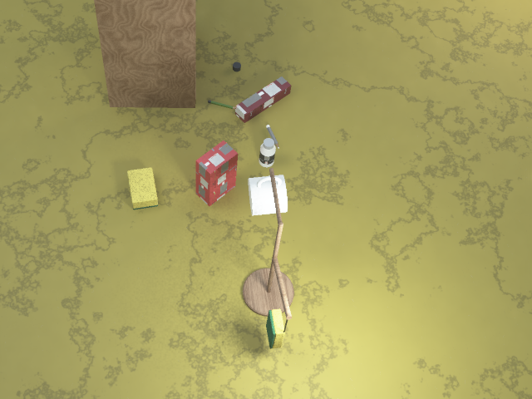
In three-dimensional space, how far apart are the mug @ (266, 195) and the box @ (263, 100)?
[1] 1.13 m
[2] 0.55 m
[2] 0.55 m
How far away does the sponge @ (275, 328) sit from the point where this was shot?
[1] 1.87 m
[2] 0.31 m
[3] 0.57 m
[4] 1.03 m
[1] 1.87 m
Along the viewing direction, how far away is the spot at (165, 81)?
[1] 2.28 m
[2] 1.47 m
[1] 2.28 m
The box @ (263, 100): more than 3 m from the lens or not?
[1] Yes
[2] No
[2] No
